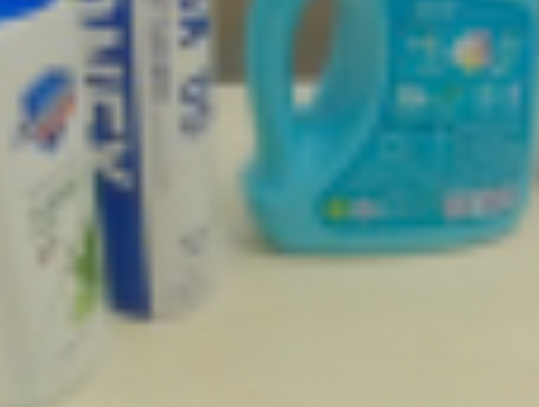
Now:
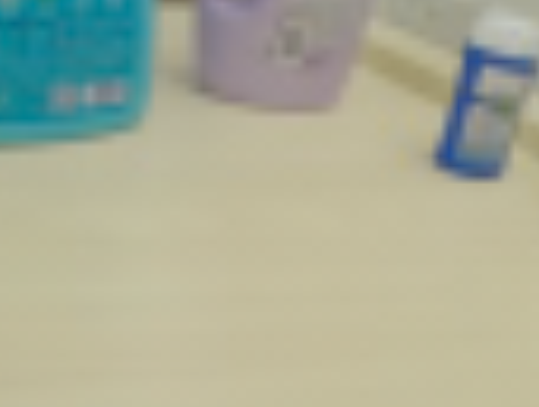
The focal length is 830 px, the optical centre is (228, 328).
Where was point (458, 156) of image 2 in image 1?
out of view
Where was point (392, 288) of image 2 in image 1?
out of view
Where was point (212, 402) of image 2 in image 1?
out of view
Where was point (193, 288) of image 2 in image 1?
out of view
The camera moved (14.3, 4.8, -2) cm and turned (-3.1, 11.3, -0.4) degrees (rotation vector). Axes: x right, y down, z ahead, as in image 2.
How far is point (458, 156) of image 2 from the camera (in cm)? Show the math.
Match in image 1: out of view, so can't triangulate
Depth by eye ≈ 55.6 cm
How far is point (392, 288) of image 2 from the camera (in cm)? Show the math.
Match in image 1: out of view, so can't triangulate
Depth by eye ≈ 45.3 cm
